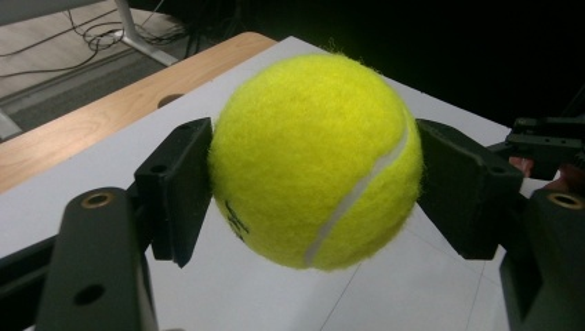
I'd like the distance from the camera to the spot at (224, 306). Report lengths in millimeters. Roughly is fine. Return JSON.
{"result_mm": 230}

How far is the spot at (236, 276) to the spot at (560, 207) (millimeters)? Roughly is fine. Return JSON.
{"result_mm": 225}

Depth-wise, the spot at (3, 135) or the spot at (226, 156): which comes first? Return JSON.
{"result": "spot at (226, 156)"}

